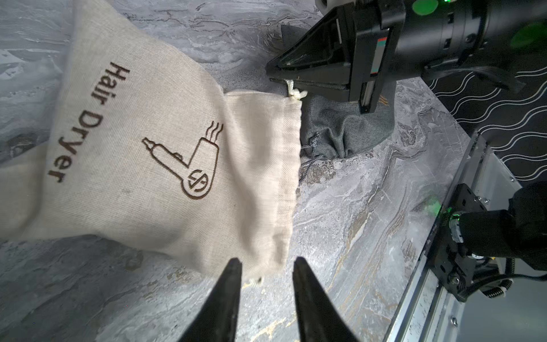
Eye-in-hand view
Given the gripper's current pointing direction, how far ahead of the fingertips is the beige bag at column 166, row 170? about 6.8cm
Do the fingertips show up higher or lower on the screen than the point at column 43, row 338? higher
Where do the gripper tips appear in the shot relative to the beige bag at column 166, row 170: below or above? below
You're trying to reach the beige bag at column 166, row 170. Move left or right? left
